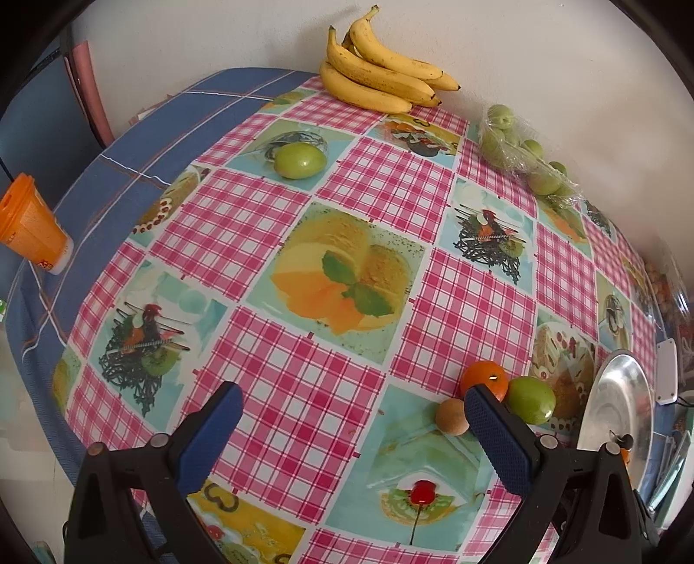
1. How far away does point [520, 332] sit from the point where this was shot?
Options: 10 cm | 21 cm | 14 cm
21 cm
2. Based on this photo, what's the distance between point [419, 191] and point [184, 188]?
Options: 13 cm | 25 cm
25 cm
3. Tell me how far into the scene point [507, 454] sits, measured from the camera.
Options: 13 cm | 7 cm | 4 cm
7 cm
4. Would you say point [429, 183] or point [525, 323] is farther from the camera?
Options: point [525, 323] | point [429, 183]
point [429, 183]
